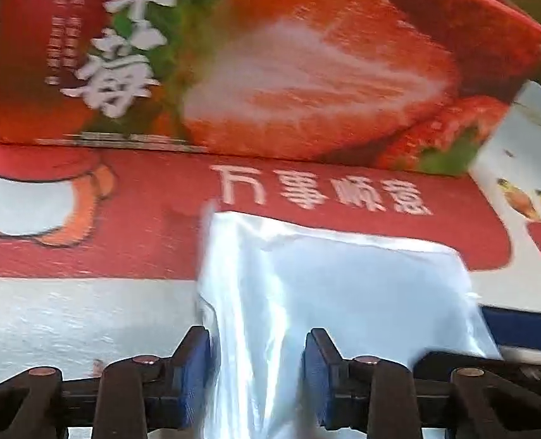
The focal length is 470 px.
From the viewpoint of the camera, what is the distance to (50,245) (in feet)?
0.585

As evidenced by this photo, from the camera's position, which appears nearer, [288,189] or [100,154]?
[100,154]

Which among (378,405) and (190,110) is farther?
(190,110)

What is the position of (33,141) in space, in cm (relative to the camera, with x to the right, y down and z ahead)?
(-11.5, -3.9, 20.9)

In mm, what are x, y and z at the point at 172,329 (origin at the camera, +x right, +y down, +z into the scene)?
(-37, 41, 172)

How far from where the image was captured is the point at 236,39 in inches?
7.84

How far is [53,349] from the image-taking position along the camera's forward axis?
0.149 meters

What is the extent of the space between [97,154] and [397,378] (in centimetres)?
18.2

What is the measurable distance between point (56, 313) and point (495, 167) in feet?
1.170

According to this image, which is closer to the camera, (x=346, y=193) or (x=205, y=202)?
(x=205, y=202)

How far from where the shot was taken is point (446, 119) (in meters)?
0.277

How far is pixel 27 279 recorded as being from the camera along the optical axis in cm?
16.4

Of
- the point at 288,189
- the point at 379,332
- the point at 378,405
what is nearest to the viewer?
the point at 378,405

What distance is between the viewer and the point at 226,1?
0.602 ft

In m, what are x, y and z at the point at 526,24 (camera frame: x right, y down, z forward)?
(0.151, -0.114, 0.231)

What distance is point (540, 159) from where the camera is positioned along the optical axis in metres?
0.439

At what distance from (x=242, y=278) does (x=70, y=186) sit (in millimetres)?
93

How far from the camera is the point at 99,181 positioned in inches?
8.31

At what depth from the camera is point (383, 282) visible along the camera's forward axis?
194 mm

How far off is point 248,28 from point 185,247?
10.0 cm

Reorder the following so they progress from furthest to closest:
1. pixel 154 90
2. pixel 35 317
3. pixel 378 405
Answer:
1. pixel 154 90
2. pixel 35 317
3. pixel 378 405

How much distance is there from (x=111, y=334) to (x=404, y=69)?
193 millimetres

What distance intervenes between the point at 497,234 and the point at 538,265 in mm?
39
